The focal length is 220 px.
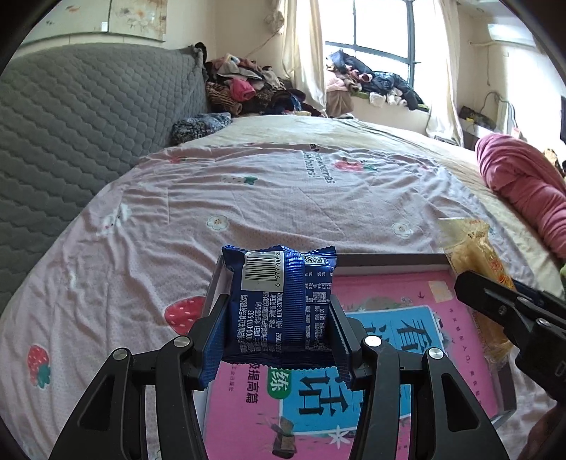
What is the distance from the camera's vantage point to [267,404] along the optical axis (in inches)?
5.52

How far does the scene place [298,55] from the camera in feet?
5.148

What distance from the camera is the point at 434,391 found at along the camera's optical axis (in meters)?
0.045

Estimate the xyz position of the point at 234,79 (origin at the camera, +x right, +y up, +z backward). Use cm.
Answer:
(-32.7, 117.2, -122.2)

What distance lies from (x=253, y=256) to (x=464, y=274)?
124 millimetres

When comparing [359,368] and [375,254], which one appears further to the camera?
[375,254]

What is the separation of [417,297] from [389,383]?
202 millimetres

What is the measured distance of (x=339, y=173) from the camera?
44.8cm

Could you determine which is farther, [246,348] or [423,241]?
[423,241]

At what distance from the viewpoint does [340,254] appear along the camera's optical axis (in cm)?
23.1

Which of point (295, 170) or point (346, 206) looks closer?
point (346, 206)

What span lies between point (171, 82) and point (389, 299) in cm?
120.8

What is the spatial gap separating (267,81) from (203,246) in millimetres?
1657

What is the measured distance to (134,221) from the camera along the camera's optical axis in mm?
321

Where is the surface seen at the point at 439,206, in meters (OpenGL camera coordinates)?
(0.326, 0.074, -0.353)

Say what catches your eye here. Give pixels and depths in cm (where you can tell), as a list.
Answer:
- yellow packet [473, 248]
- rolled pink blanket [520, 183]
- pink strawberry-print sheet [248, 198]: 35.6 cm
- blue snack packet [279, 304]: 10.5 cm
- grey quilted headboard [71, 124]
- dark-framed tray [389, 260]: 23.1 cm

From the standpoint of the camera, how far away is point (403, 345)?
0.172m

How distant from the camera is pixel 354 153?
56.5 centimetres
